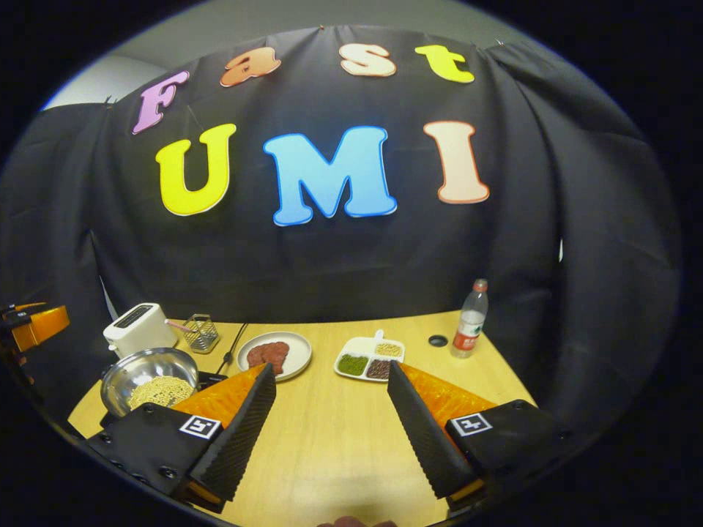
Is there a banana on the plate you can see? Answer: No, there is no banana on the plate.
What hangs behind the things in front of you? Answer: A black cloth backdrop with colourful letters on it hangs behind them.
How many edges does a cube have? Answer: Twelve edges
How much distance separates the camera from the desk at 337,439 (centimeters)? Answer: Approx. 31.2 centimeters.
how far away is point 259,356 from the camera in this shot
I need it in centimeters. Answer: Approx. 52.2 centimeters.
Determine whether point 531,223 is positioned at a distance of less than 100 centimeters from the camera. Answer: Yes.
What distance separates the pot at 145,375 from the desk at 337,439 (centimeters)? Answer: Approx. 45.5 centimeters.
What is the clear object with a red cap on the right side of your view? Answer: It is a plastic bottle with a red and white label.
